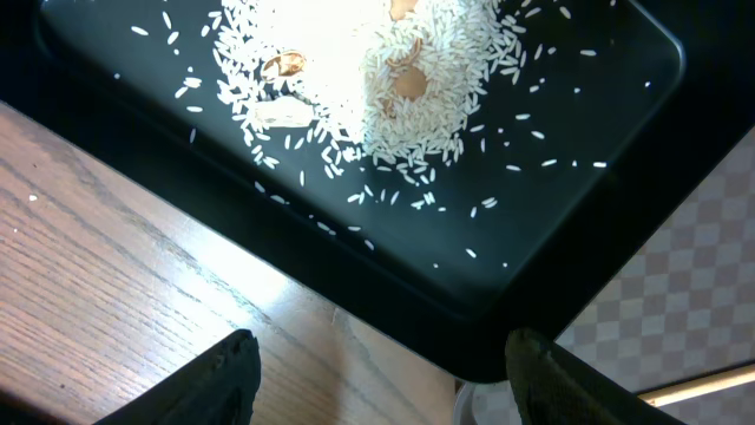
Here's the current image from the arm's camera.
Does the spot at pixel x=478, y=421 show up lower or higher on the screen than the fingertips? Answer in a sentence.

The spot at pixel x=478, y=421 is lower in the photo.

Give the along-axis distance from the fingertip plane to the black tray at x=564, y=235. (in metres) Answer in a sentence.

For the fingertips to be even with the black tray at x=564, y=235, the arm must advance 0.097 m.

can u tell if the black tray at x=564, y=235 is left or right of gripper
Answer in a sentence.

To grasp the black tray at x=564, y=235, the jaws have to slide right.

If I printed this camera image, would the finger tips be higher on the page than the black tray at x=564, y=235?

No.

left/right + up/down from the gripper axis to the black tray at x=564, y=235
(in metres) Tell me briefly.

Move the gripper 0.093 m right and 0.022 m down.

